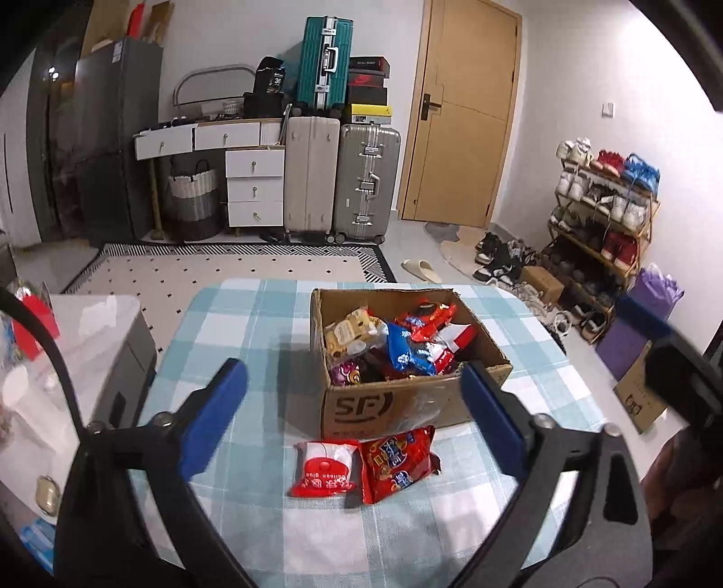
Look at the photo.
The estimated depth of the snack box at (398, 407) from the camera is 25.3 cm.
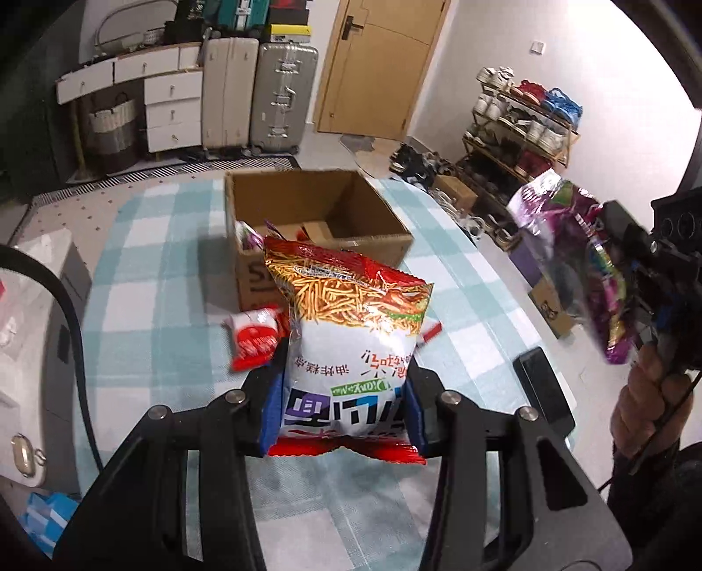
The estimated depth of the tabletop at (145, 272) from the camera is 31.4 cm.
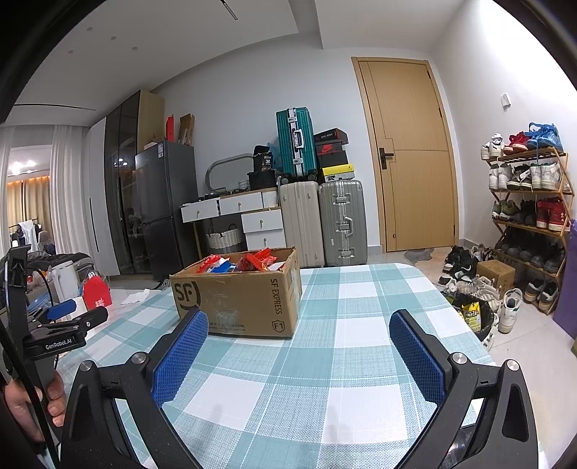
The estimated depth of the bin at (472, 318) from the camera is 46.4 cm.
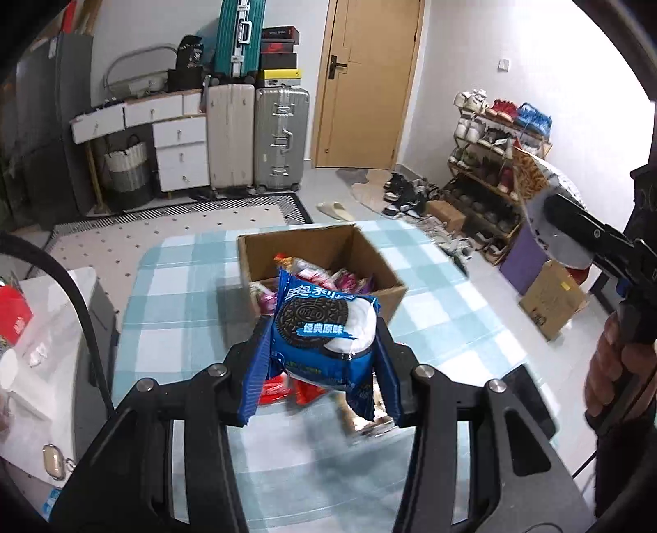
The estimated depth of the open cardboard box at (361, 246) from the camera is 43.5 cm.
